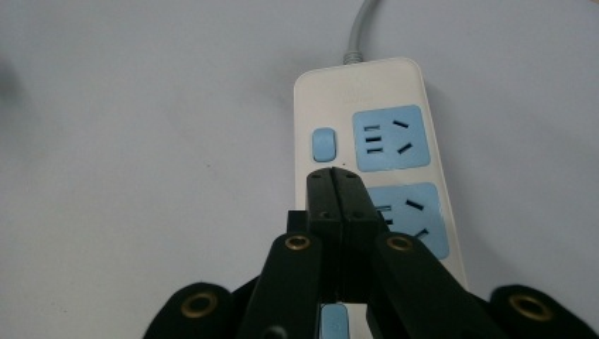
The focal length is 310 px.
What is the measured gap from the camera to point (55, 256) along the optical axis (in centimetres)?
20.1

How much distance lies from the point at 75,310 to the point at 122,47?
20.9cm

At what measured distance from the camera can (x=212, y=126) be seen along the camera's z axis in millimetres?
212

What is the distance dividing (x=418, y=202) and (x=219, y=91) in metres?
0.158

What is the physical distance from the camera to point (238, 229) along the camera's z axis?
180mm

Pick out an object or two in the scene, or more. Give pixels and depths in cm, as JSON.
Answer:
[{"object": "power strip", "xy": [368, 91], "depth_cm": 16.4}, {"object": "small blue switch", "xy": [322, 143], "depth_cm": 15.7}]

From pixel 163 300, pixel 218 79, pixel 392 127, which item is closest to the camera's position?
pixel 392 127

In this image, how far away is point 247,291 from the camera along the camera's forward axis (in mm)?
65

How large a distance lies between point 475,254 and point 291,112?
0.433 ft

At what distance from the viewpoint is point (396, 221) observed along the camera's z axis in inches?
5.36

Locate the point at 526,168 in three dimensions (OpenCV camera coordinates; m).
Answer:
(0.119, 0.000, 0.160)

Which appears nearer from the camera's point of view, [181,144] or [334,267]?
[334,267]

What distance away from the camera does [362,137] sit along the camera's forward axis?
15.4 centimetres

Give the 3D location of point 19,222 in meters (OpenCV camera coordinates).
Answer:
(-0.200, 0.038, 0.218)

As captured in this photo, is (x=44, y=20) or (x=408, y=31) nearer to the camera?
(x=408, y=31)

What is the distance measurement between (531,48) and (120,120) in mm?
284

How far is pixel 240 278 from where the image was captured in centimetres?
16.9

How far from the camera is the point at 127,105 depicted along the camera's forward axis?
0.780 ft
